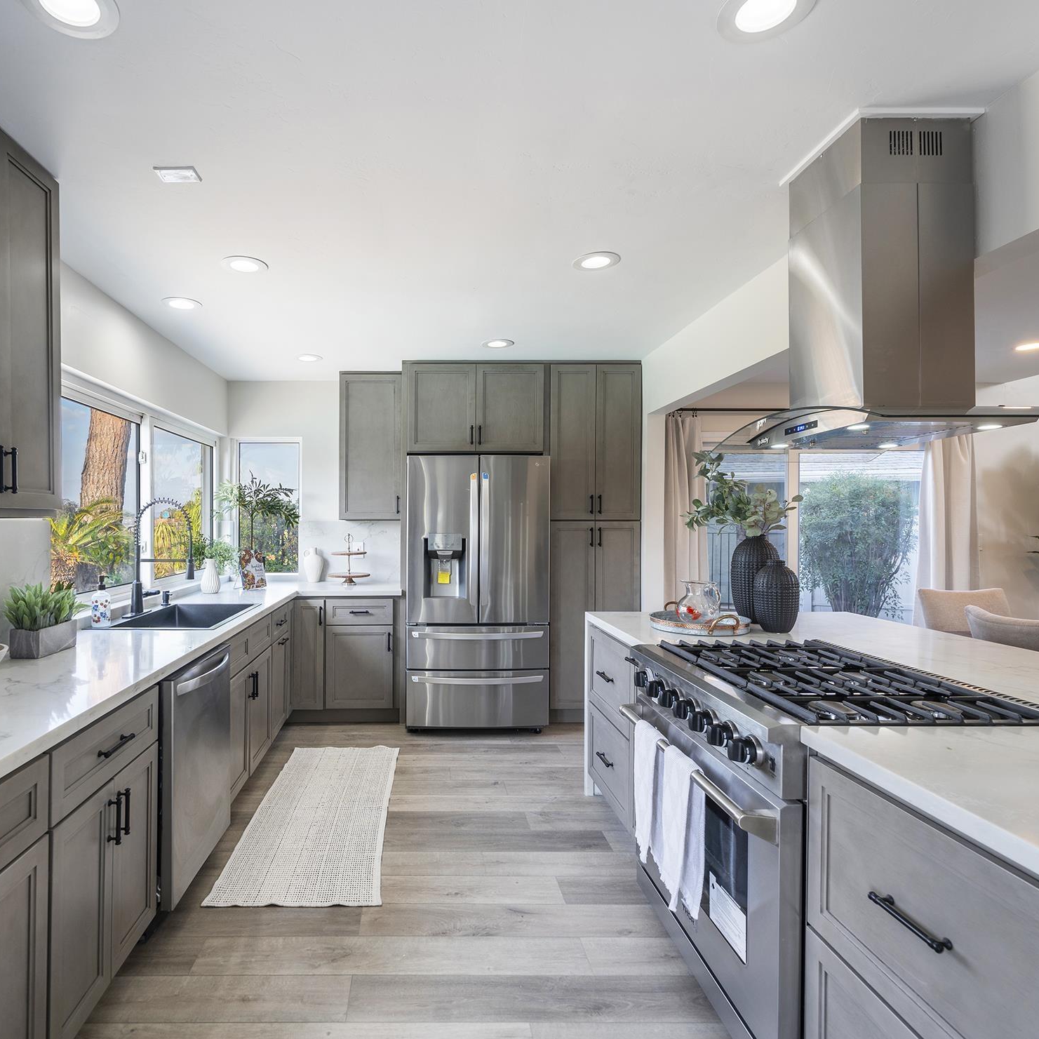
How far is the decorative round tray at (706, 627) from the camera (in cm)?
245.5
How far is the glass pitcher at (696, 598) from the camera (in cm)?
258.2
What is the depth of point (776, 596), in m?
2.486
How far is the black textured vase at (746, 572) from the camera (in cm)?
260.7
